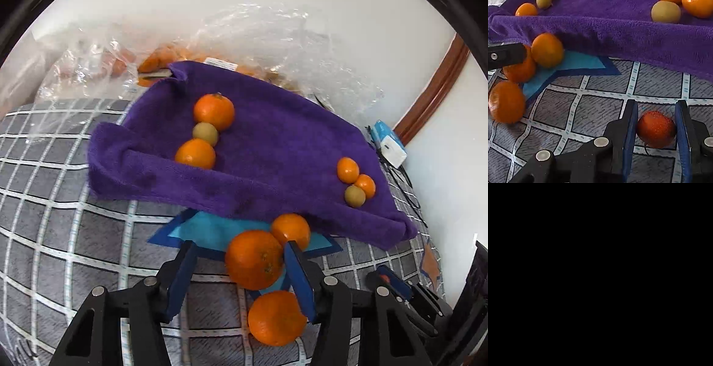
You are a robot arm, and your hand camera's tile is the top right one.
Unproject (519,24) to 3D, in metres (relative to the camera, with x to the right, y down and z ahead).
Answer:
(-0.101, -0.071, 0.206)

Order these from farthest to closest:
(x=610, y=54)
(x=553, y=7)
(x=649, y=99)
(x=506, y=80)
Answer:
(x=553, y=7), (x=506, y=80), (x=610, y=54), (x=649, y=99)

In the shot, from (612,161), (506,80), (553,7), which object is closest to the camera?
(612,161)

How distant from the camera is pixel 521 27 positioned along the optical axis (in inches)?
8.09

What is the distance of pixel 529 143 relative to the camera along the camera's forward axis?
0.153 meters

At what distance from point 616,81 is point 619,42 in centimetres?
3.2

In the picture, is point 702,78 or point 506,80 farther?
point 506,80

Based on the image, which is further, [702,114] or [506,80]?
[506,80]

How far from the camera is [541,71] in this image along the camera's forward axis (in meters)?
0.194

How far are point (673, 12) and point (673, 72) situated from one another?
0.055 meters

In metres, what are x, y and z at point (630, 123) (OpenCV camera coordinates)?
(0.015, 0.016, 0.096)

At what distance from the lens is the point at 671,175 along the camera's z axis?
10.5 centimetres

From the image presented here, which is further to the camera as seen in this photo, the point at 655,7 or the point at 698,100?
the point at 655,7

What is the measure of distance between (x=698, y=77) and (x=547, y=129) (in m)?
0.129

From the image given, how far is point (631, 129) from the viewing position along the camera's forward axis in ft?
0.303

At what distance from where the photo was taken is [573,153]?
3.33 inches

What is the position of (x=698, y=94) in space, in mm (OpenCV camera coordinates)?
(70, 4, 125)

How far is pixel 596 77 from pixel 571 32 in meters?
0.048

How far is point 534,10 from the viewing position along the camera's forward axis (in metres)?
0.234

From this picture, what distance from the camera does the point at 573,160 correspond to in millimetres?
80

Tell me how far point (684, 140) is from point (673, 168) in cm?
3.7

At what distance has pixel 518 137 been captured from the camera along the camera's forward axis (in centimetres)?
15.9

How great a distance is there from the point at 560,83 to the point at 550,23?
0.197 feet
